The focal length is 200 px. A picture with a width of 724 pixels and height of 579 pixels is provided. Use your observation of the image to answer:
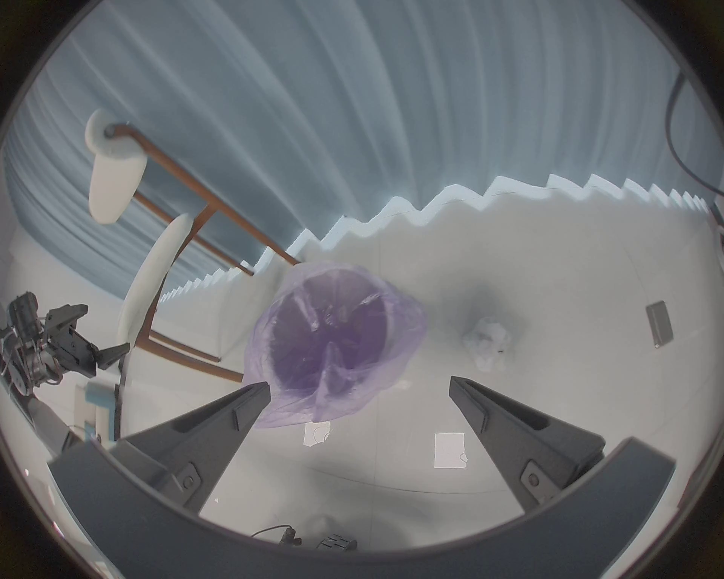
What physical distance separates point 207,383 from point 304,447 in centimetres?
62.5

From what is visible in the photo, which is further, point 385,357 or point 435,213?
point 435,213

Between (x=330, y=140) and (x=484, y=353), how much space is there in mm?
601

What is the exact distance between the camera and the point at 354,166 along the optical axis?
500 millimetres

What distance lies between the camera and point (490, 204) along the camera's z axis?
543 millimetres

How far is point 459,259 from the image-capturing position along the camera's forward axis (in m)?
0.506

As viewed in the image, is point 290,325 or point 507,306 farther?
point 507,306

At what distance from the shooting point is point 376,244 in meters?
0.649

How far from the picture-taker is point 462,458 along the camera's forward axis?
0.965ft

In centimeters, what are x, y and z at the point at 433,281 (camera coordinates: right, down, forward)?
(19.5, -2.3, 50.9)

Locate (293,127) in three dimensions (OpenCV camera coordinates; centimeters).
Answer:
(-17.6, -42.0, 40.1)

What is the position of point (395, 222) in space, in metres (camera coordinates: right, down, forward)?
(0.121, -0.237, 0.665)

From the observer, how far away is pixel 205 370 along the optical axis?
0.389m

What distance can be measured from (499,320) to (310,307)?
0.416m

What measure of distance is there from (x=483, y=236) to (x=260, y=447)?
944 millimetres

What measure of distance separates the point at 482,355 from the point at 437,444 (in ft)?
0.698

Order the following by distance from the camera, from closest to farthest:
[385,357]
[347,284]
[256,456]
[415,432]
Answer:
[385,357] → [347,284] → [415,432] → [256,456]

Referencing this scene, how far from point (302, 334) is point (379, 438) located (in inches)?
11.94

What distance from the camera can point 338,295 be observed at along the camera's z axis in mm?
309

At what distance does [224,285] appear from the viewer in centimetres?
95.0

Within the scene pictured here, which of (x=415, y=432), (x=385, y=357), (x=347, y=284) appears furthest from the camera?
(x=415, y=432)

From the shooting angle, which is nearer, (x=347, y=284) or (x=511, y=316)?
(x=347, y=284)

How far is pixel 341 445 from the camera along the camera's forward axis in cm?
40.0
